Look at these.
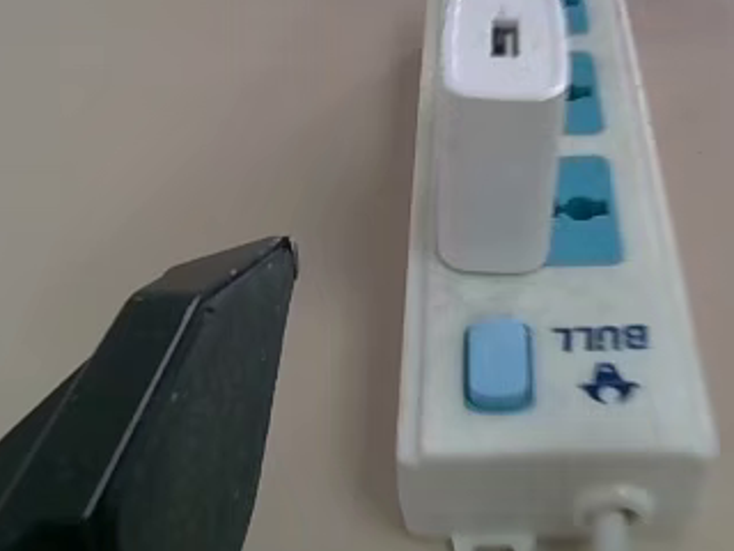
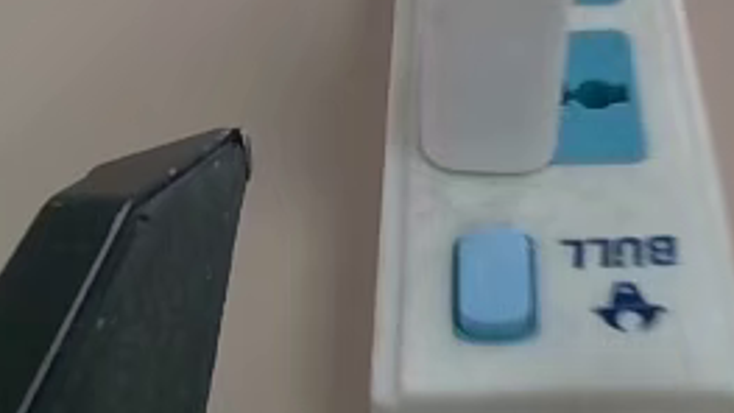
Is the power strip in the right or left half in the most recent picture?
right
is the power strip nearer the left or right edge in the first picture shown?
right
